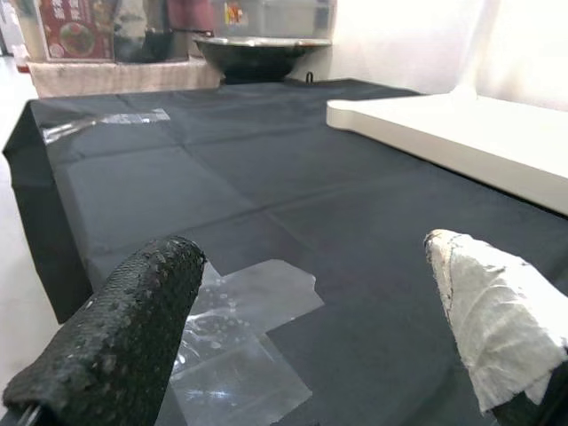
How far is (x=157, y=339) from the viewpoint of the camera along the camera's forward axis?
72 mm

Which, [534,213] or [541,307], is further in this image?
[534,213]

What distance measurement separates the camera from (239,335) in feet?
0.642

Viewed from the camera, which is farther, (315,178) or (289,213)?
(315,178)

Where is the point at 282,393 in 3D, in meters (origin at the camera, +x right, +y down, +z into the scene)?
(-0.003, 0.084, 0.165)

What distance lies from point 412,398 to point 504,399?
0.110 metres

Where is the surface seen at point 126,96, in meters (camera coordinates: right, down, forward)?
(-0.300, -0.211, 0.663)

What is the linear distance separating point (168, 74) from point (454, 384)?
3.928 ft

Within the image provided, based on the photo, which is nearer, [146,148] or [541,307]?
[541,307]

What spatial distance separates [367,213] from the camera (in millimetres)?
328

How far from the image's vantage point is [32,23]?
36.98 inches

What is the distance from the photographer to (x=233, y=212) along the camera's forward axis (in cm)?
31.5

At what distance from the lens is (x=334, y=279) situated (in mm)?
240

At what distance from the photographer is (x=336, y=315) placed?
0.691ft

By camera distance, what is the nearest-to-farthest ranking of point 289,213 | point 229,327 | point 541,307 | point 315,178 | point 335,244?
point 541,307 < point 229,327 < point 335,244 < point 289,213 < point 315,178

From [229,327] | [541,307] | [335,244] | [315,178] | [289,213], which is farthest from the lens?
[315,178]

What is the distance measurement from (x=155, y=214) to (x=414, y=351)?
0.737ft

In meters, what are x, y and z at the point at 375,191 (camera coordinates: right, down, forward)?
(0.090, -0.020, 0.372)

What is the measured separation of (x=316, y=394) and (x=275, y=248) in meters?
0.120

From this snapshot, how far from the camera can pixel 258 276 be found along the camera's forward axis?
23.9 cm

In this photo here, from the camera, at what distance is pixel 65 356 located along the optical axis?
0.187 ft

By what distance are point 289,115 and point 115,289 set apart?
557mm
